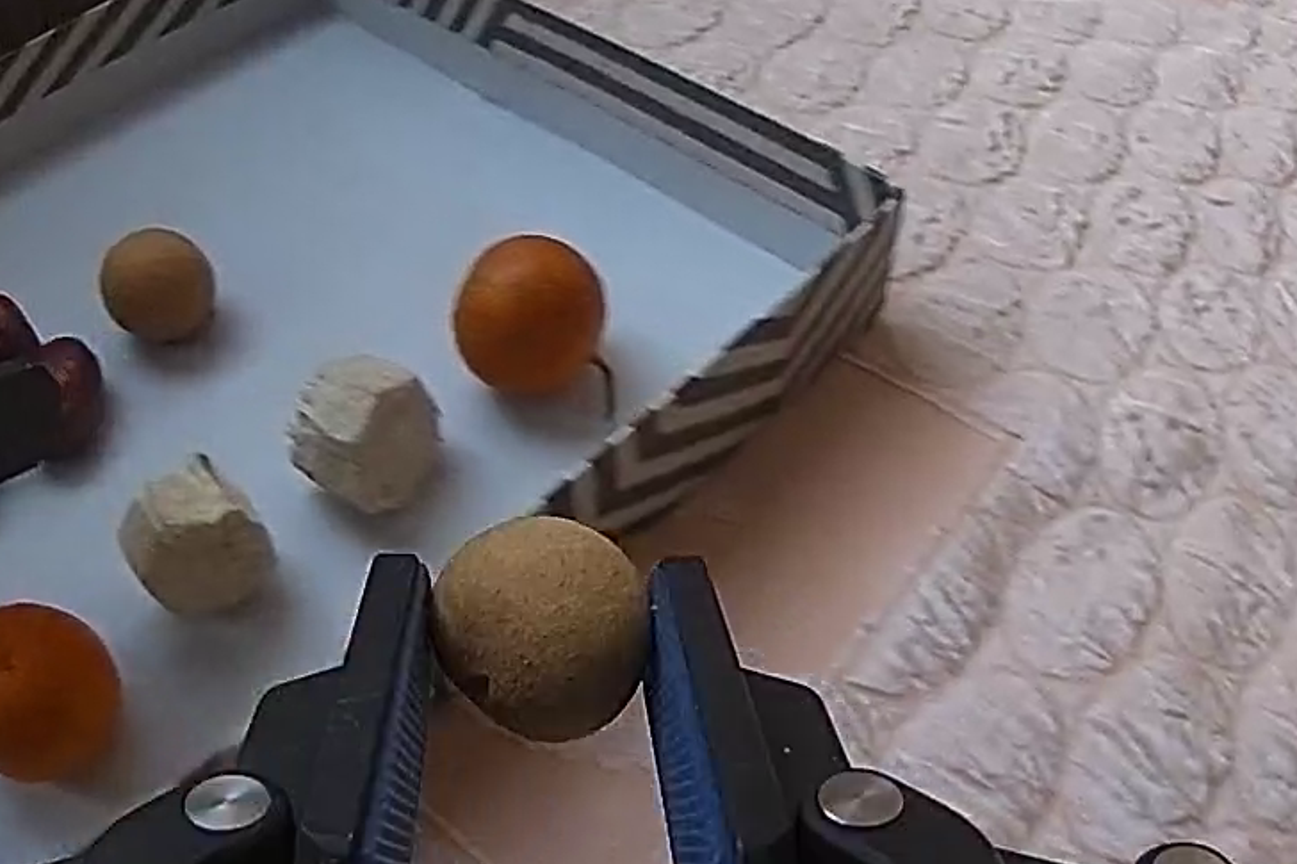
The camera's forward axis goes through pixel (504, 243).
[request] What is the position of the tan ball in cm, measured from the camera along the axes x right, y up, z backward?
[reply] -8.0, 0.8, -23.8
